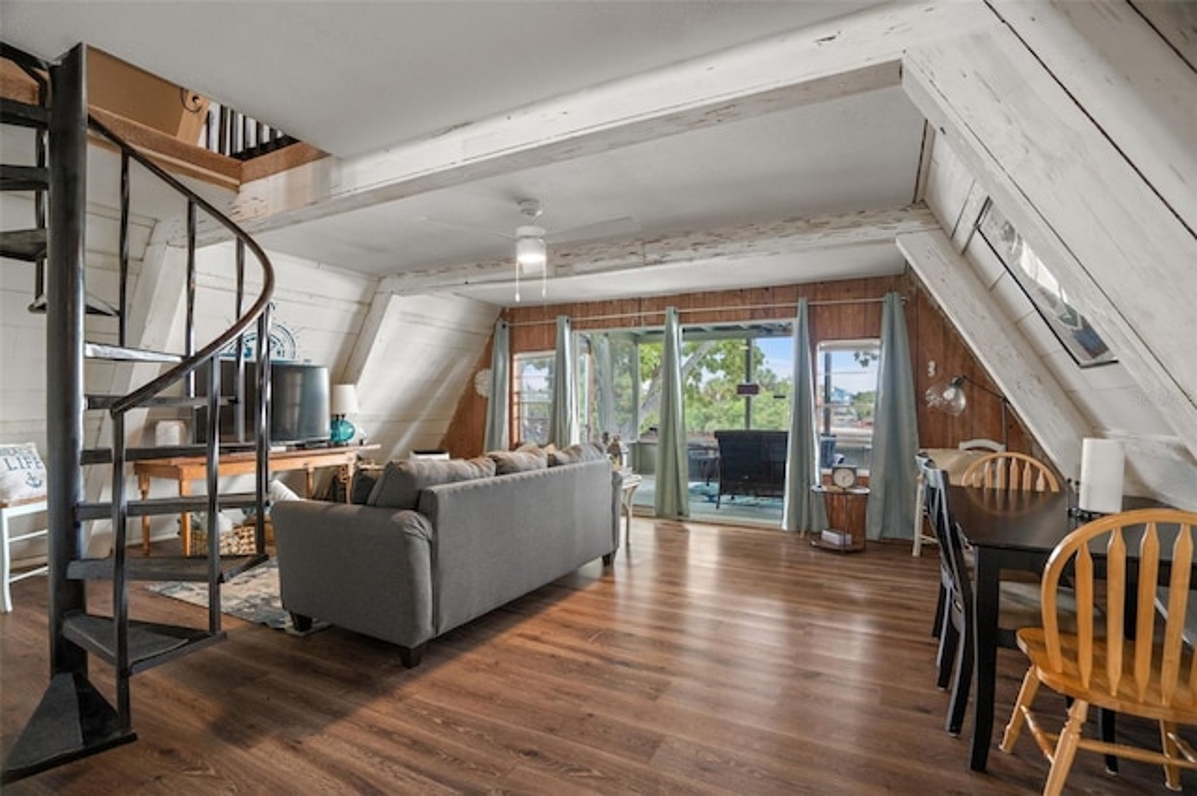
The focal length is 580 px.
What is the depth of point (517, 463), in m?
3.477
